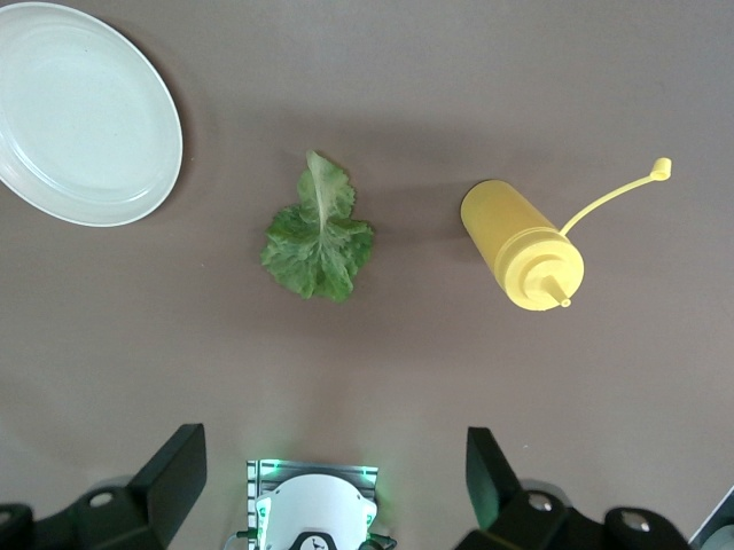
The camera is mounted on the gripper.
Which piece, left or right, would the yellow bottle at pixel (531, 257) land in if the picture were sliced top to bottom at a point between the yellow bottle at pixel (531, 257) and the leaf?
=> right
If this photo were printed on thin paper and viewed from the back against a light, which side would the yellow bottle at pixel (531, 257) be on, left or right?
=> left
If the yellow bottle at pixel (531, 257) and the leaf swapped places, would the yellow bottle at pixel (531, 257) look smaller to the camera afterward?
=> yes
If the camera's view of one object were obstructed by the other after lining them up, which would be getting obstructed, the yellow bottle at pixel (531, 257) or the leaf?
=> the leaf
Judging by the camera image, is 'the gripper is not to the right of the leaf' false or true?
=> false
